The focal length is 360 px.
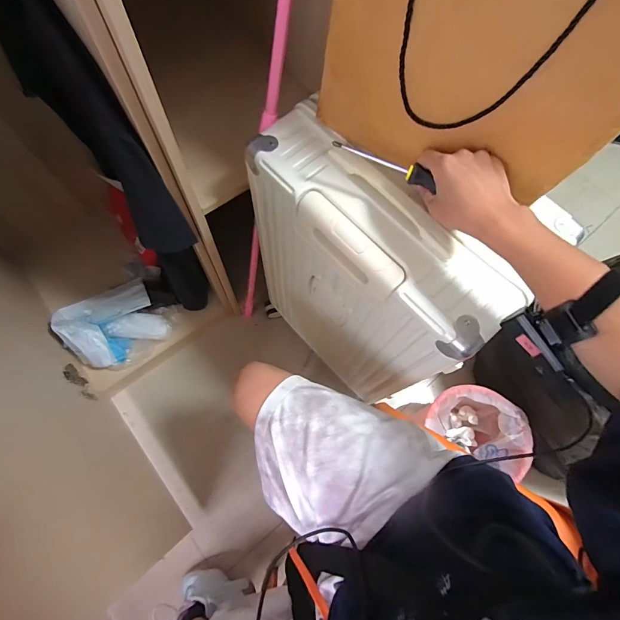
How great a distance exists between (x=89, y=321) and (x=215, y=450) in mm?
482

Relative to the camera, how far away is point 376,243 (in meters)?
0.463

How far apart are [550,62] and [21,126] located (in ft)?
3.479

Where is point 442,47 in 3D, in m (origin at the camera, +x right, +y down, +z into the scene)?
(0.128, -0.252, 0.349)

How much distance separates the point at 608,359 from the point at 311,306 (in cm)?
50.2

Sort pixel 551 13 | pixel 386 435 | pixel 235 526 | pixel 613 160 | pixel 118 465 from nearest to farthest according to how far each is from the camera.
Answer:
pixel 551 13, pixel 386 435, pixel 118 465, pixel 235 526, pixel 613 160

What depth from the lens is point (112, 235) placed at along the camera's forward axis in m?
1.112

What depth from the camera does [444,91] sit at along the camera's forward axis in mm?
371

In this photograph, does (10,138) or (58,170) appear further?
(58,170)

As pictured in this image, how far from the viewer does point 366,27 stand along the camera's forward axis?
1.245ft

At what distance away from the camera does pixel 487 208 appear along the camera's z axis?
0.358 meters

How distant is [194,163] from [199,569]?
0.932 m

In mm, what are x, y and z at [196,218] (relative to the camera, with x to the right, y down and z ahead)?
(-196, -158, 627)

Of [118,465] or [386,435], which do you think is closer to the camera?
[386,435]

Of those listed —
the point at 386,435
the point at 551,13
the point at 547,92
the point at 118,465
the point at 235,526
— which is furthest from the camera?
the point at 235,526

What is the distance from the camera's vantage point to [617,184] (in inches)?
53.98

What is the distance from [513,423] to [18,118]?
1.340 m

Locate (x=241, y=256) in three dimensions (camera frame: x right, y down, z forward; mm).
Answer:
(-210, -162, 1103)

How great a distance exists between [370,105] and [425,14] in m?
0.112

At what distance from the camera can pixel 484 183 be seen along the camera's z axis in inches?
14.32

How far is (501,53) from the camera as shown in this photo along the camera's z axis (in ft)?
1.056

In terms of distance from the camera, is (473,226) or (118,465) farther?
(118,465)

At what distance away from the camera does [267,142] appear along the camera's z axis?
50.8 centimetres
